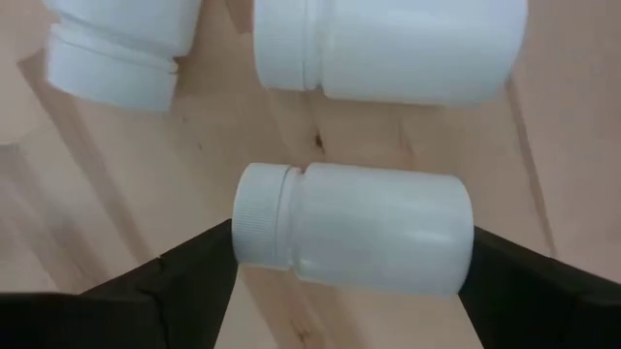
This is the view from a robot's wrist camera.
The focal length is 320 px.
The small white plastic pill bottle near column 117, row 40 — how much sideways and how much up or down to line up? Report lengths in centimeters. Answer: Left: 6.6 centimeters, then up: 6.1 centimeters
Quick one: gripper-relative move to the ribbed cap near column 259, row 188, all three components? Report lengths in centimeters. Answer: Left: 2.6 centimeters, then up: 1.9 centimeters, then back: 0.9 centimeters
